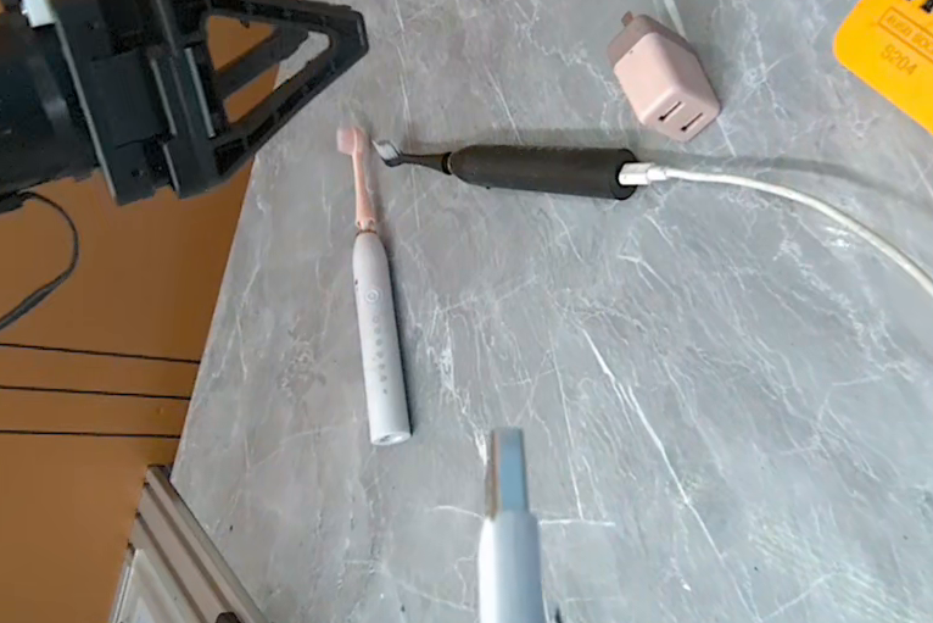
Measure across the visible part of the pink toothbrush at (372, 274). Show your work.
Real size ≈ 22.1 cm
Edge pixels: (357, 127), (391, 444)
Size in the image = √((391 − 357)² + (444 − 127)²) = 319 px
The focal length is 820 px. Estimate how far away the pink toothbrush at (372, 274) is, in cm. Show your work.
Depth = focal length × real size / size in the image = 820 × 22.1 / 319 = 56.8 cm
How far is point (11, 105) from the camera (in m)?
0.27
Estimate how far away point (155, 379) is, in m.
0.79
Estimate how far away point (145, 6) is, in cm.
26.5
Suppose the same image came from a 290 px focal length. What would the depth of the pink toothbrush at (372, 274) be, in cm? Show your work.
Depth = focal length × real size / size in the image = 290 × 22.1 / 319 = 20.1 cm
